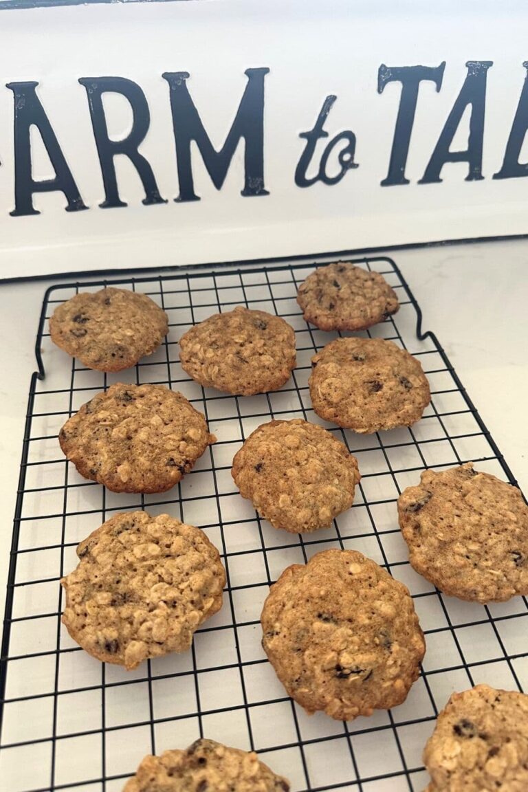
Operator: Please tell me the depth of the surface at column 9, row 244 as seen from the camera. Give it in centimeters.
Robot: Approx. 64.5 cm.
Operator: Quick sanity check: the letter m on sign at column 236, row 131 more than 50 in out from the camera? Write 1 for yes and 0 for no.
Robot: 0
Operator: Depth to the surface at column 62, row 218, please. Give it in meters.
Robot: Approx. 0.640 m.
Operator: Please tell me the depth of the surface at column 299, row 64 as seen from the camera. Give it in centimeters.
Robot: Approx. 59.6 cm.
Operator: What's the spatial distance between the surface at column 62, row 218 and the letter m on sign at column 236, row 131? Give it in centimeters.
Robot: Approx. 13.7 cm.
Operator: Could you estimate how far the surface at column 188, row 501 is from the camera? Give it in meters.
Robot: Approx. 0.540 m.
